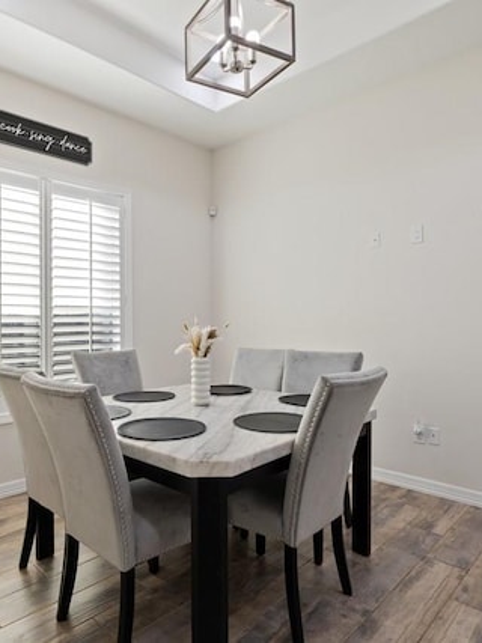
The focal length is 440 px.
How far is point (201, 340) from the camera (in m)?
2.172
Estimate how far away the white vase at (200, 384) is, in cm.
221.5
